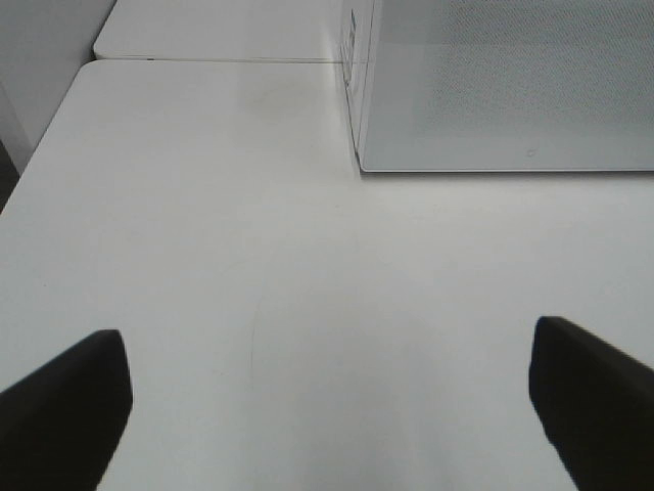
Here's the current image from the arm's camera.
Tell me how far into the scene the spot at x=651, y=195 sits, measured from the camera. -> The estimated depth of the spot at x=651, y=195 from the camera is 52.8cm.
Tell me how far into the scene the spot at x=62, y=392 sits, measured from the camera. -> The estimated depth of the spot at x=62, y=392 from the camera is 9.3cm.
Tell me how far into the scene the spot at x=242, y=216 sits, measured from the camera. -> The estimated depth of the spot at x=242, y=216 from the camera is 48.8cm.
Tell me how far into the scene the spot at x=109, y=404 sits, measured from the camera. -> The estimated depth of the spot at x=109, y=404 from the camera is 11.0cm.
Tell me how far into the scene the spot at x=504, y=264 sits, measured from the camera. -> The estimated depth of the spot at x=504, y=264 from the camera is 45.7cm.
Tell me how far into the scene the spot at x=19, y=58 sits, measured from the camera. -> The estimated depth of the spot at x=19, y=58 from the camera is 52.2cm.
